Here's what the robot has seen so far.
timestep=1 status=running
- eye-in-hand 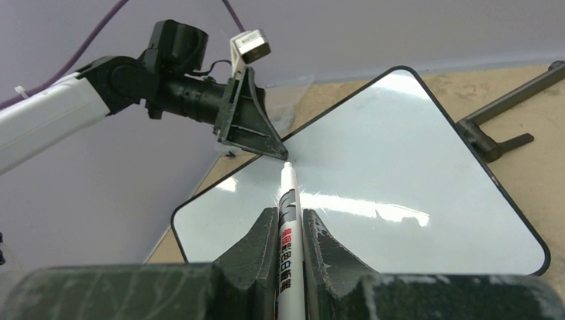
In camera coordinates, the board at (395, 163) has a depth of 16.8 inches.
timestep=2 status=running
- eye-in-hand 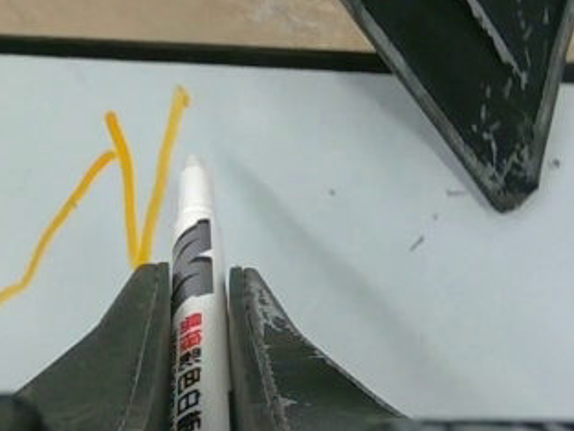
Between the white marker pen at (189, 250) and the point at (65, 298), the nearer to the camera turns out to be the white marker pen at (189, 250).
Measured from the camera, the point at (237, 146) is 8.7 inches away.
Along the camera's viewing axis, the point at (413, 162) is 8.7 inches out.
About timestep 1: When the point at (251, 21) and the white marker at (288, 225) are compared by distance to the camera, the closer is the white marker at (288, 225).
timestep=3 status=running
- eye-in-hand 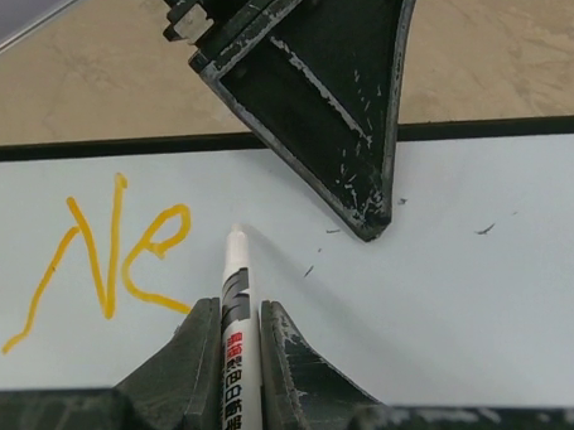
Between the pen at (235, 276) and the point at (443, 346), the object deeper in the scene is the point at (443, 346).
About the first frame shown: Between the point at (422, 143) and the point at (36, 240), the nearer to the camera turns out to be the point at (422, 143).
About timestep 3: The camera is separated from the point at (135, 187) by 8.0 inches.
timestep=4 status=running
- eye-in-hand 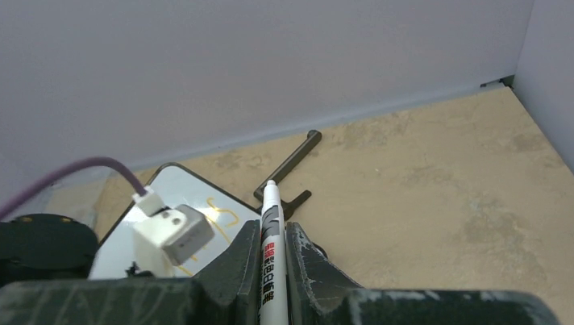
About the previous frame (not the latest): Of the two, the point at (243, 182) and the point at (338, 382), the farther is the point at (243, 182).
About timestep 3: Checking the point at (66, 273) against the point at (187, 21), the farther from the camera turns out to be the point at (66, 273).
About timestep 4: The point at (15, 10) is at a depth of 23.6 inches.
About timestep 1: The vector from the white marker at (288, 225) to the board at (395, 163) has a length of 13.6 inches.
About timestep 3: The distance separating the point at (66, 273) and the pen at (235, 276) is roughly 3.6 inches.
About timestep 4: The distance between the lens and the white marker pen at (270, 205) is 6.1 inches.
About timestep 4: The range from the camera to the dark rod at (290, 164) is 28.0 inches.
